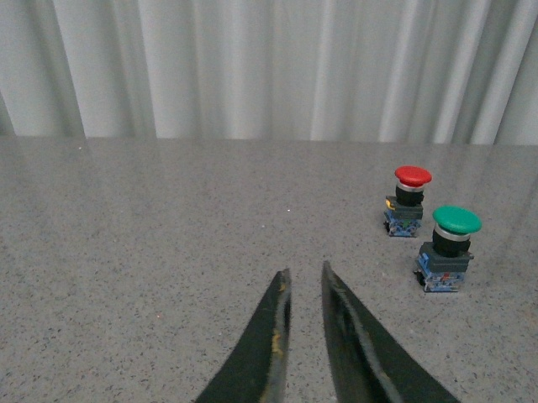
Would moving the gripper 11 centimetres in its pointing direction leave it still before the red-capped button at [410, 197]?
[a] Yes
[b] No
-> a
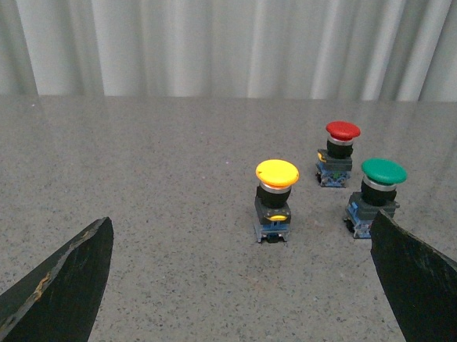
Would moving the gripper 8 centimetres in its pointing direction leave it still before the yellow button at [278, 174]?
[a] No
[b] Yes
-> b
